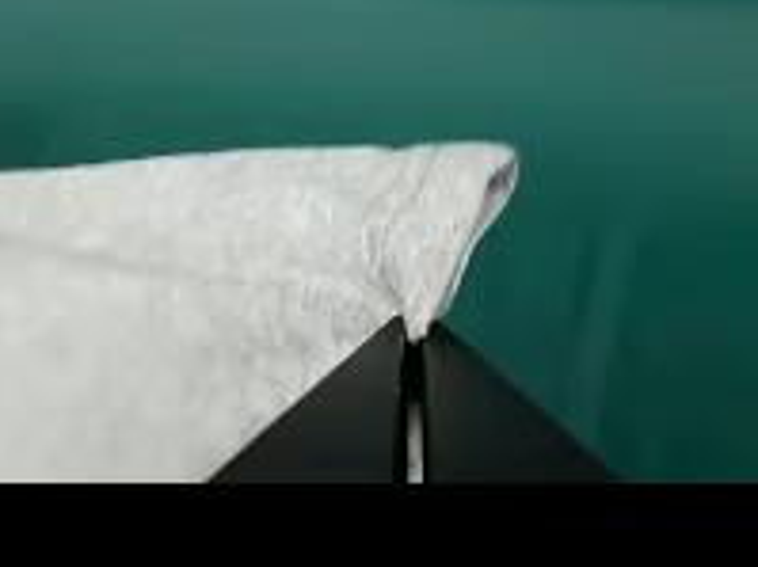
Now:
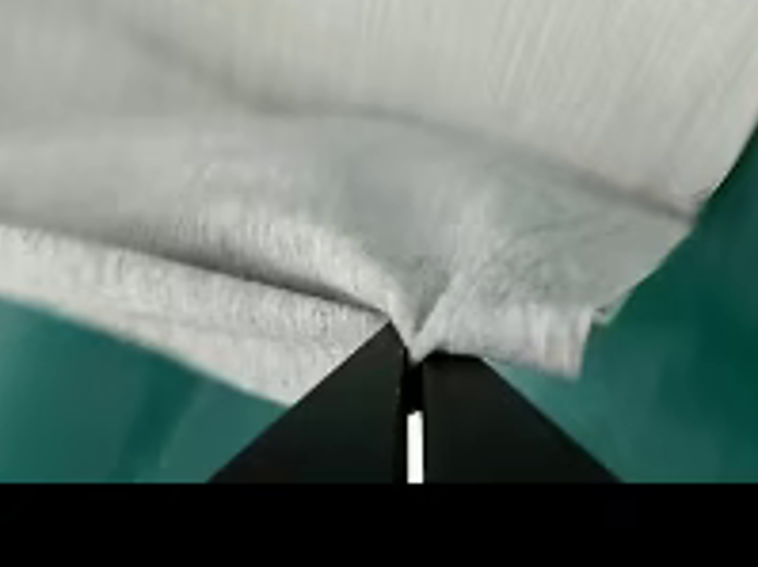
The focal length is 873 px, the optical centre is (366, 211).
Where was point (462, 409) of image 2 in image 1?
on the gripper
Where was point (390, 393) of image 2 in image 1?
on the gripper
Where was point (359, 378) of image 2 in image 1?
on the gripper
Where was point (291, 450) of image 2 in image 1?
on the gripper
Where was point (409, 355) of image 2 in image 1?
on the gripper
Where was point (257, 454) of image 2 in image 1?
on the gripper
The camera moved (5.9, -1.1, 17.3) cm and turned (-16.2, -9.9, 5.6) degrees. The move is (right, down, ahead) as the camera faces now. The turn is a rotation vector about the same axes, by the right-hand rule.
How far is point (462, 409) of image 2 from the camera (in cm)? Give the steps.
Match in image 1: it moves with the camera, so can't triangulate
Depth ≈ 12.6 cm
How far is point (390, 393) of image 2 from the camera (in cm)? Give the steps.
Match in image 1: it moves with the camera, so can't triangulate
Depth ≈ 12.8 cm
